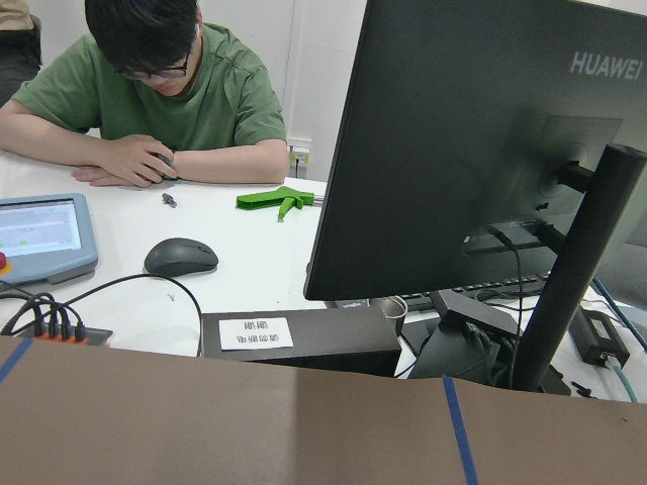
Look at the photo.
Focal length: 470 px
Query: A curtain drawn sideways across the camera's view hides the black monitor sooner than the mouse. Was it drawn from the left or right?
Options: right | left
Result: right
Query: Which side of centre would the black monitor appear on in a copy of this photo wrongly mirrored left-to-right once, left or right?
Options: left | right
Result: left
